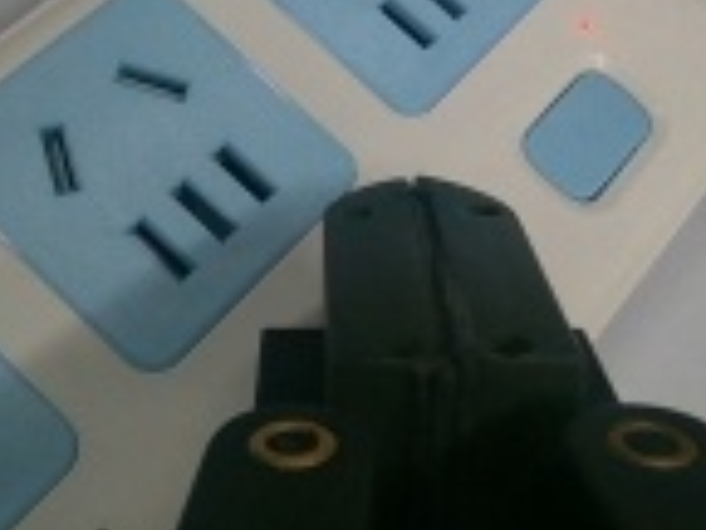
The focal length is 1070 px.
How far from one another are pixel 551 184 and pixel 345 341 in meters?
0.053

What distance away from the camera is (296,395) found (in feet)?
0.315

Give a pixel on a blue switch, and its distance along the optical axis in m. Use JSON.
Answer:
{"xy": [585, 134], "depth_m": 0.130}

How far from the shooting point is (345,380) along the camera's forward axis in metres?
0.079

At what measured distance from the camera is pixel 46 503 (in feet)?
0.322

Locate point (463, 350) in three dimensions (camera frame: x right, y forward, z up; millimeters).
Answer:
(8, 80, -6)

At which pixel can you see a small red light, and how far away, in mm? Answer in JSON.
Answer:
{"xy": [595, 61], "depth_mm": 134}

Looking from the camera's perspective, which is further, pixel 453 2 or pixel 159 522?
pixel 453 2

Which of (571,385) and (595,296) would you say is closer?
(571,385)

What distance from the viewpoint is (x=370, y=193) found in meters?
0.117

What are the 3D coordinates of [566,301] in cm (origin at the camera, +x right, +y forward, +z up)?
(2.4, 12.0, -0.4)

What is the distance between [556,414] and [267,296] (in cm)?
4.0

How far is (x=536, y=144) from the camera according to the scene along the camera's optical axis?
12.7 cm

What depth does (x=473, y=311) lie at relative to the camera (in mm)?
83

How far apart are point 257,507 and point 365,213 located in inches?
1.92

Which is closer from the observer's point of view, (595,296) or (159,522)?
(159,522)

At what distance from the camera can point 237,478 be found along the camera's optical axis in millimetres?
69

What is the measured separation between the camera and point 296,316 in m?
0.107
